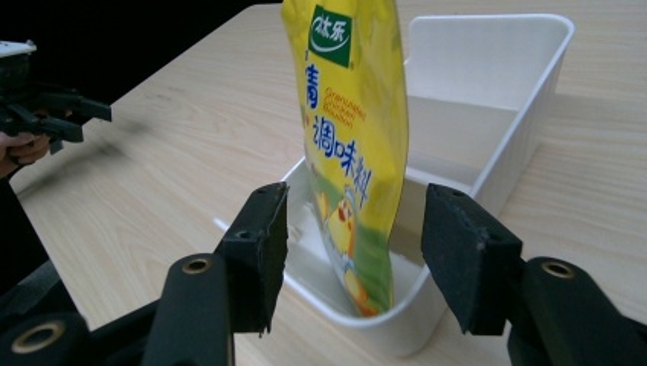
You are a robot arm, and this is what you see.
Q1. In this picture, how far from the camera is the pouch at (351, 128), in centimeters? No need to be exact. Spell it out.
A1. fourteen centimetres

Q2. What's the range from the camera to the bin at (536, 92), in centimeters? No need to be exact. Spell it out.
A2. eighteen centimetres

Q3. For this image, is the camera closer to the spot at pixel (41, 256) or not, when compared with the spot at pixel (453, 253)?
A3. no

Q4. So how far away from us is the spot at pixel (528, 346) in this picture, in centimeters? No need to be exact. Spell it out.
A4. six centimetres

Q5. Tell me the distance from the camera to the spot at pixel (104, 131). Measure in centimeters. No need to be exact. Spell it out.
A5. fifty-seven centimetres

Q6. how far away is the spot at pixel (171, 150) from the camera in this shot
Measure in centimeters. No need to be exact. Spell it out.
A6. forty-five centimetres

Q7. Depth estimate for the spot at pixel (542, 264), please. Measure in centimeters. No need to be exact. Spell it out.
A7. seven centimetres

Q8. Measure the bin at (536, 92) to the pouch at (351, 128), straight line. Measure in centimeters. No need to be exact. Spell it out.
A8. eleven centimetres

